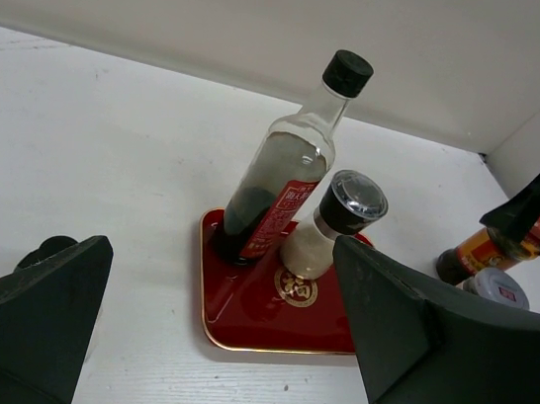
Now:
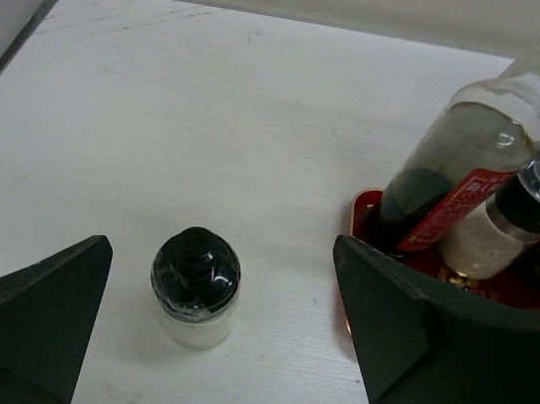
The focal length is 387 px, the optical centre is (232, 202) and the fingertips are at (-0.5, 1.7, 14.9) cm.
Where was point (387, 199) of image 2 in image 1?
[228, 215]
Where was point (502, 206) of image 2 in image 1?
[325, 216]
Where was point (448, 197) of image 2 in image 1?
[273, 205]
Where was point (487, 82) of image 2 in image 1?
[291, 117]
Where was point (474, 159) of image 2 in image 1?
[288, 174]
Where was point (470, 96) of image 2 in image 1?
[281, 127]
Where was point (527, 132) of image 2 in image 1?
[321, 153]
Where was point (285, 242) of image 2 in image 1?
[141, 260]
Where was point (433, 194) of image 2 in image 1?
[263, 206]
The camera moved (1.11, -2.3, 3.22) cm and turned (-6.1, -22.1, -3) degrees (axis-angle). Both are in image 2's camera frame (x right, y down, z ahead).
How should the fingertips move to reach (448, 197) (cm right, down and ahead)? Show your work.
Same point in image 1: (273, 205)
Lens distortion: small
Without the rotation = (273, 205) rotated by (6.1, 22.1, 3) degrees = (441, 168)
Shift in y = 168 - 197 = -29 px
Pixels from centre = 168 - 202 = -34 px
Depth = (focal length * move down - pixels from centre * move ahead) / shift = (387 * (-2.3) - (-34) * 3.22) / (-29) = (-890.1 - (-109.48)) / (-29) = -780.62 / (-29) = 26.9 cm
Right of the camera: about 15.2 cm
Down from the camera: about -0.4 cm
From the fingertips = (right, down, depth) - fingertips = (15.2, -0.4, 26.9) - (-0.5, 1.7, 14.9) = (15.7, -2.1, 12.0) cm
Between the fingers? no
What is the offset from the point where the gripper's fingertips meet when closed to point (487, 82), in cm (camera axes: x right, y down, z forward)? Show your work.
Same point in image 1: (291, 117)
Lens distortion: small, but there's too little parallax to triangulate reliably
Depth: about 24.4 cm
Right of the camera: about 16.3 cm
Down from the camera: about -7.7 cm
From the fingertips = (right, down, depth) - fingertips = (16.3, -7.7, 24.4) - (-0.5, 1.7, 14.9) = (16.8, -9.4, 9.5) cm
Between the fingers? no
